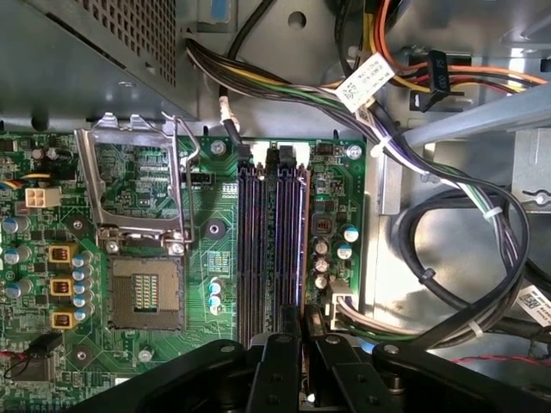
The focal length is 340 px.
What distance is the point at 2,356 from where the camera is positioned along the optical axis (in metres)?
0.194

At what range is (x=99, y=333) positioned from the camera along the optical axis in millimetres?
192

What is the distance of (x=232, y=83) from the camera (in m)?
0.172

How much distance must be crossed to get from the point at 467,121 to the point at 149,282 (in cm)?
16.9

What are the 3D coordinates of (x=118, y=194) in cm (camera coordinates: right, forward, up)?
(-8.6, 18.4, 0.9)

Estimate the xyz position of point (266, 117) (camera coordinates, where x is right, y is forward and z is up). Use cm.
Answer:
(-0.5, 18.8, 5.1)

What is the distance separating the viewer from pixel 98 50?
8.5 cm

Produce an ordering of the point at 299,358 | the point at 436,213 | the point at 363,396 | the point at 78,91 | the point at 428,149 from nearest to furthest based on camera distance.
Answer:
1. the point at 363,396
2. the point at 299,358
3. the point at 78,91
4. the point at 428,149
5. the point at 436,213

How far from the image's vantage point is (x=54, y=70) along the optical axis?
10.1 centimetres

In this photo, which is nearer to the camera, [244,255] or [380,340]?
[380,340]

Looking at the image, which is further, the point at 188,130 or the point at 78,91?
the point at 188,130

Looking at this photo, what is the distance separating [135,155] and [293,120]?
87mm

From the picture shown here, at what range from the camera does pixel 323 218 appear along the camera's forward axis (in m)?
0.180

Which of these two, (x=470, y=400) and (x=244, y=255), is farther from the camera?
(x=244, y=255)

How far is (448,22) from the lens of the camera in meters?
0.145

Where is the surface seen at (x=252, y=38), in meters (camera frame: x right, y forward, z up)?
(-0.013, 0.185, 0.094)

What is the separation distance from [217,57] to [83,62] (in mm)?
86

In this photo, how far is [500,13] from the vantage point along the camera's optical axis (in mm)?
135

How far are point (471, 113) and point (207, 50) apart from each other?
12.2 cm

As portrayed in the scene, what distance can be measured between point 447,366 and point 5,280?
223mm

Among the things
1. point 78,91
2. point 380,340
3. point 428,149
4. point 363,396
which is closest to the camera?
point 363,396

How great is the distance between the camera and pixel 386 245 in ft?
0.652

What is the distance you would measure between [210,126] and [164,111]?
37 millimetres
